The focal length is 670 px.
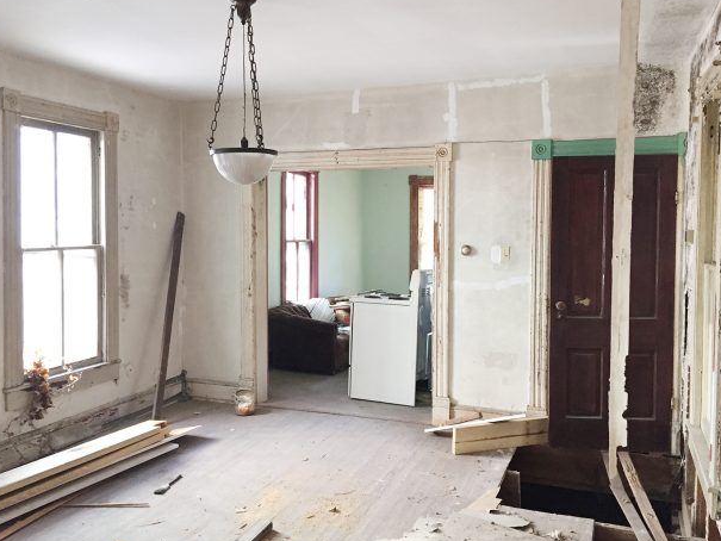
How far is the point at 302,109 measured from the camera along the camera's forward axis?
587 cm

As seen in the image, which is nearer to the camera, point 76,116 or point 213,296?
point 76,116

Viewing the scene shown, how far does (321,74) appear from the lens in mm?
5101

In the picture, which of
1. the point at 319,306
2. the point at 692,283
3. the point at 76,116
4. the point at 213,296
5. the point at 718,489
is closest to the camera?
the point at 718,489

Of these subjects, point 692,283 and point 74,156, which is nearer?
point 692,283

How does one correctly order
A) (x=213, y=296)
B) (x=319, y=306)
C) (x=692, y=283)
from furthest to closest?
(x=319, y=306)
(x=213, y=296)
(x=692, y=283)

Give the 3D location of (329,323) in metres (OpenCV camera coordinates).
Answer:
(-0.35, 0.60, 7.53)

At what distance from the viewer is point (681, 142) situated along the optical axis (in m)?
4.77

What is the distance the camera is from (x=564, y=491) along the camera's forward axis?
5247 mm

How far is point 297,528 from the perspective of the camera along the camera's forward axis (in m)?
3.69

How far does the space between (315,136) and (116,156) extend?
1671 millimetres

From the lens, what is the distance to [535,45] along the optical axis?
4.35 m

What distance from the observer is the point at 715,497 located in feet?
9.81

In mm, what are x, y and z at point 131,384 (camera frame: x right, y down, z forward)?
(-1976, 983, 5744)

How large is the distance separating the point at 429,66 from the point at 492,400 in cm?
266

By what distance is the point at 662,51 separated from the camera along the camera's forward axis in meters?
4.31

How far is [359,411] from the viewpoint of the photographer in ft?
19.5

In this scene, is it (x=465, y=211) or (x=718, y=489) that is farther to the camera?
(x=465, y=211)

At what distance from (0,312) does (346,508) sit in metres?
2.65

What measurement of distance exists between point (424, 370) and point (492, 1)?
4069 mm

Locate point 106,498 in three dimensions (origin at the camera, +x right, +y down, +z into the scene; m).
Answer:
(-1.54, 1.38, 4.03)

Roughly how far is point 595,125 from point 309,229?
488 cm

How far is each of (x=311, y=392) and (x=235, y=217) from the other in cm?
190
